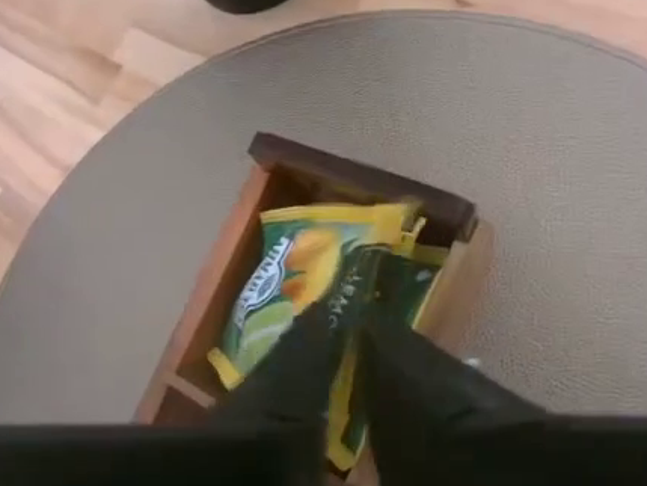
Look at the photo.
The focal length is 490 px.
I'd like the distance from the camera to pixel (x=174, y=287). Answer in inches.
8.8 in
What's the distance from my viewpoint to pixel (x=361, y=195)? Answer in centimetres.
14.1 cm
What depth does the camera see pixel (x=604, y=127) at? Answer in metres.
0.183 m
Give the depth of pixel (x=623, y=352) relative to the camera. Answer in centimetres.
16.4 cm
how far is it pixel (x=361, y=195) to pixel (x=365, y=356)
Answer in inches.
2.2 in
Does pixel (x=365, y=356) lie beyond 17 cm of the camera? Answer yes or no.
no
